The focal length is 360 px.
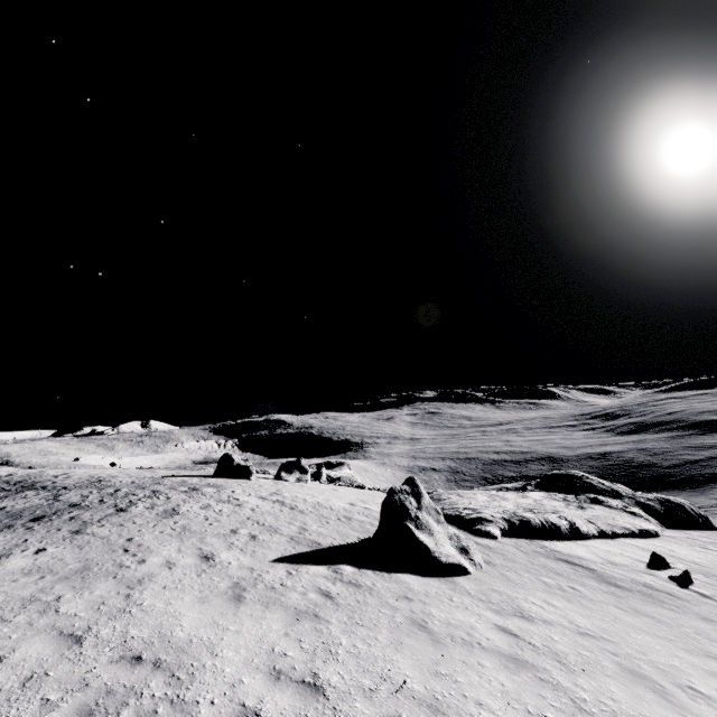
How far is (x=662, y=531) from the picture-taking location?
23.9m

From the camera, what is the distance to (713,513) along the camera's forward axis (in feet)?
212

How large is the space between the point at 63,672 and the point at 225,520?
9.23 m

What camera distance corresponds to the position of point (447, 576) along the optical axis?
10938 millimetres

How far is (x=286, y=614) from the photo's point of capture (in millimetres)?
7496

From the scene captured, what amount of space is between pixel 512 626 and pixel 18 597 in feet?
35.2

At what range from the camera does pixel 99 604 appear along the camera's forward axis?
7.25 meters

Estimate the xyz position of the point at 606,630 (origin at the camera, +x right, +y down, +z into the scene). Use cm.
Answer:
(605, 662, 874)

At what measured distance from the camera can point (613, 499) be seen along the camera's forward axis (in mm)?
28078

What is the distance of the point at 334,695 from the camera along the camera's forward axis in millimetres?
5371

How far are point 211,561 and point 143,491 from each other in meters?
12.4

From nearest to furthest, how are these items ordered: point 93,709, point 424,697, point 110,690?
point 93,709 → point 110,690 → point 424,697

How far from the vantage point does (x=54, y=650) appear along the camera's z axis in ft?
19.0

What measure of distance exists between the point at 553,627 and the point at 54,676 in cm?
976

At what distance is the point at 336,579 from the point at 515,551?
903 cm

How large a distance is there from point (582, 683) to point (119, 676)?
25.3 feet

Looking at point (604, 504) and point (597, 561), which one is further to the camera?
point (604, 504)

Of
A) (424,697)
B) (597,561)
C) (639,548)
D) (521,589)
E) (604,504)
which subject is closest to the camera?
(424,697)

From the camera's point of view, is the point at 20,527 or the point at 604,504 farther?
the point at 604,504

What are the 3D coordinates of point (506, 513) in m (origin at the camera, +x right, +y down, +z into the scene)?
(8.22, 8.59, 19.84)

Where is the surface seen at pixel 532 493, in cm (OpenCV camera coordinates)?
(1414, 1096, 2909)

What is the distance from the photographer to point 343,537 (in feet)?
44.9

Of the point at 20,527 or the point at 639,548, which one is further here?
the point at 639,548
